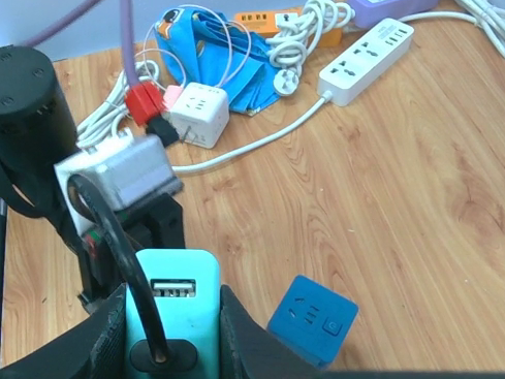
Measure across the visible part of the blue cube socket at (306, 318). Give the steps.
True size: about 5.8 cm
Edge pixels: (280, 304), (343, 339)
Size in pixels = sqrt((343 - 280)^2 + (339 - 304)^2) = 72 px
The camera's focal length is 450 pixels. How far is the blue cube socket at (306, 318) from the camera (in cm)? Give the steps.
Depth = focal length * true size / size in pixels = 450 * 5.8 / 72 = 36.2 cm
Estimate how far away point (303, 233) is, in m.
0.511
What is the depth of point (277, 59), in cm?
60.8
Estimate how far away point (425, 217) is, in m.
0.501
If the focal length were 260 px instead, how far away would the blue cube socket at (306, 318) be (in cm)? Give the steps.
Depth = focal length * true size / size in pixels = 260 * 5.8 / 72 = 20.9 cm
